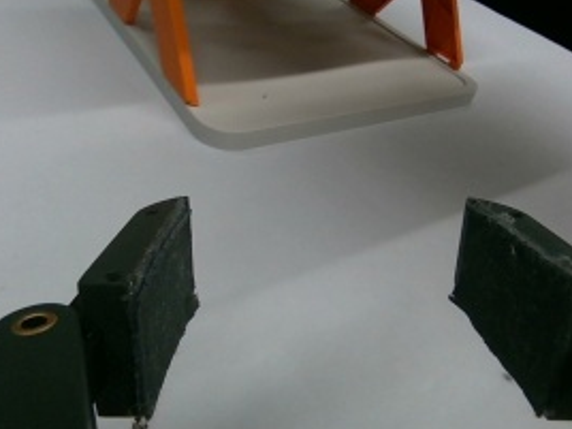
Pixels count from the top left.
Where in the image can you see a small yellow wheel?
small yellow wheel not visible
